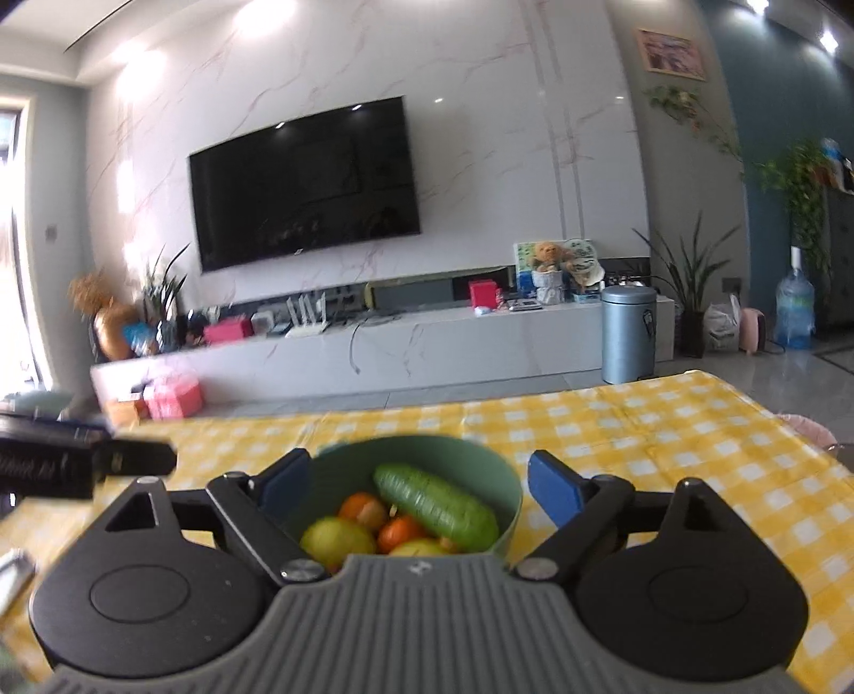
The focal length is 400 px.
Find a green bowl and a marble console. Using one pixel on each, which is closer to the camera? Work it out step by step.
Green bowl: pixel (342, 471), depth ~ 35.7 cm
Marble console: pixel (431, 348), depth ~ 179.4 cm
Depths: 35.7 < 179.4
Closer to the camera: green bowl
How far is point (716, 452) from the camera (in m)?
0.366
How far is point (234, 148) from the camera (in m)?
1.723
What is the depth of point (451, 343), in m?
1.783
